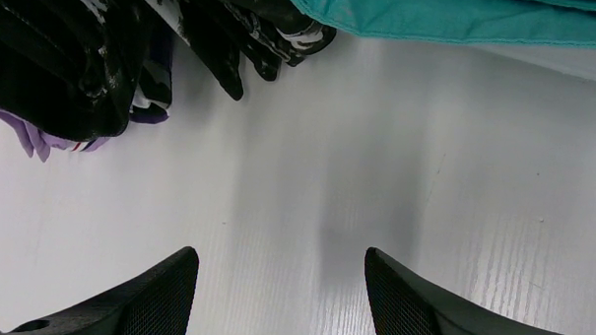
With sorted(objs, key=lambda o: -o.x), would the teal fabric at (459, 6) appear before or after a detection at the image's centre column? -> Before.
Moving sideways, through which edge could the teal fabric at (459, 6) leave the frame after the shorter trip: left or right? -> Right.
